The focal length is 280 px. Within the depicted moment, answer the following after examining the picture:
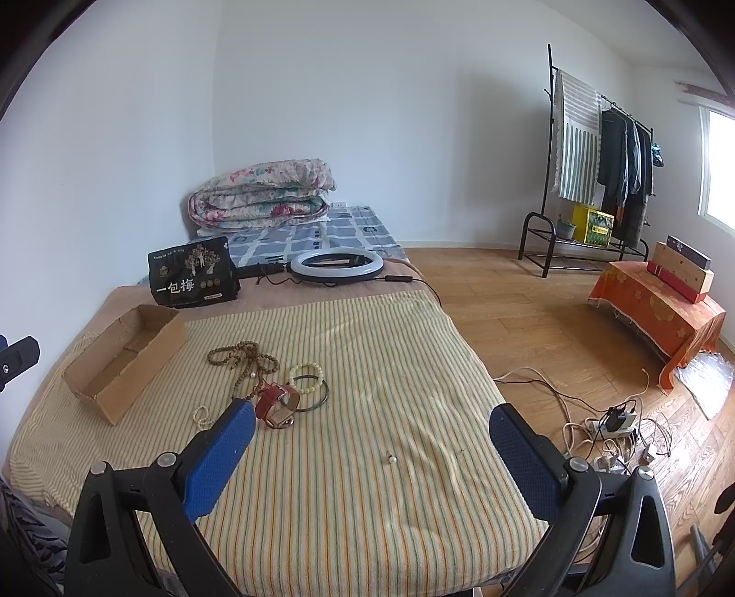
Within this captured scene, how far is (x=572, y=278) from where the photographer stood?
5.292 ft

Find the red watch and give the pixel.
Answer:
[276, 402]

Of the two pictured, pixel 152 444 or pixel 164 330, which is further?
pixel 164 330

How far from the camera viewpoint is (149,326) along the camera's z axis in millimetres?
494

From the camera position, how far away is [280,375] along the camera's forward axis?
16.39 inches

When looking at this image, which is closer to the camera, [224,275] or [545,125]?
[224,275]

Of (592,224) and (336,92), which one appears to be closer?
(336,92)

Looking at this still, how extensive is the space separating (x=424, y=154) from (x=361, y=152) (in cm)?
41.4

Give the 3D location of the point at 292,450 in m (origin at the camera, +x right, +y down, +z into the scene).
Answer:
(-0.093, 0.157, 0.305)

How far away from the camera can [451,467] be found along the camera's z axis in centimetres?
28.4

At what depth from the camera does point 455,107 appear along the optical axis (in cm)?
143.4

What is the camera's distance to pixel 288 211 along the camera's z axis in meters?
1.264

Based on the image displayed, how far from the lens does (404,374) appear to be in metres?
0.423

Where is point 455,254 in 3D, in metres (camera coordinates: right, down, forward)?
(0.597, -0.449, 1.870)

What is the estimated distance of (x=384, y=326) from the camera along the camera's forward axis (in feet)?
1.721

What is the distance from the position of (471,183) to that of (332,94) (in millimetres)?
1116

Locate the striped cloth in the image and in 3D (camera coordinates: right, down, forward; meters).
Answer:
[368, 482], at (-0.002, 0.179, 0.274)

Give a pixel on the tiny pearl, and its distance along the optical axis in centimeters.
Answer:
(392, 458), 29.7 centimeters

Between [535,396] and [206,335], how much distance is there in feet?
3.066

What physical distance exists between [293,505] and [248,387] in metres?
0.201
